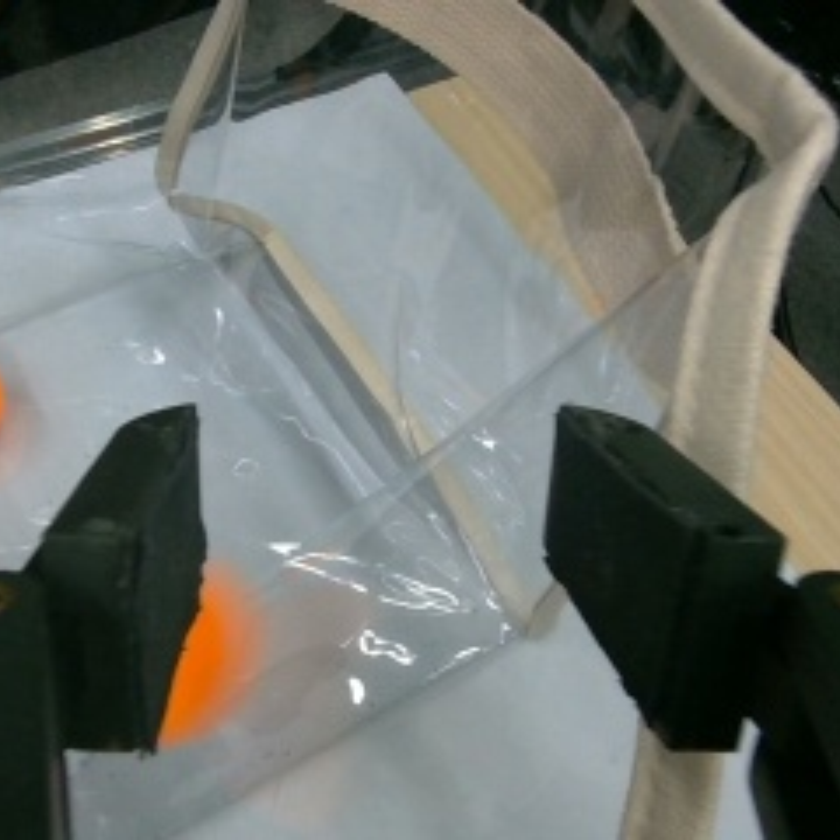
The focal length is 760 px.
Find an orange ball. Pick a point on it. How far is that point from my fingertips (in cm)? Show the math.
Where the fingertips would meet: pixel (373, 477), depth ~ 11.2 cm
Orange ball: pixel (218, 656), depth ~ 26.1 cm
Ahead = object depth - fingertip depth = 26.1 - 11.2 = 14.9 cm
Right of the fingertips ~ -4.1 cm
Down from the fingertips ~ 7.3 cm
Distance = sqrt(ahead**2 + right**2 + down**2) = sqrt(14.9**2 + (-4.1)**2 + 7.3**2) = 17.1 cm
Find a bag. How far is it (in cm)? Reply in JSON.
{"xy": [306, 288], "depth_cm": 32.8}
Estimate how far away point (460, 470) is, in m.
0.299
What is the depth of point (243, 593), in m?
0.273
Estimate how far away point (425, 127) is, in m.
0.392
